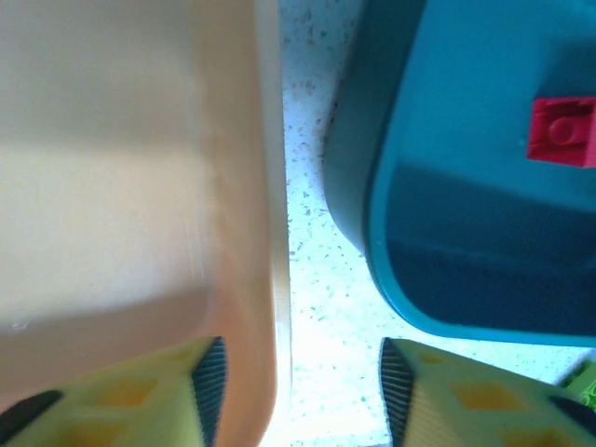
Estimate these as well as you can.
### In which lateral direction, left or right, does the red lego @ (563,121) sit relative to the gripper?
The answer is right.

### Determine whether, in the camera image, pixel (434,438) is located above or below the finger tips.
Pixel (434,438) appears below the finger tips in the camera image.

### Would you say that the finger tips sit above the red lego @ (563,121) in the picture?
No.

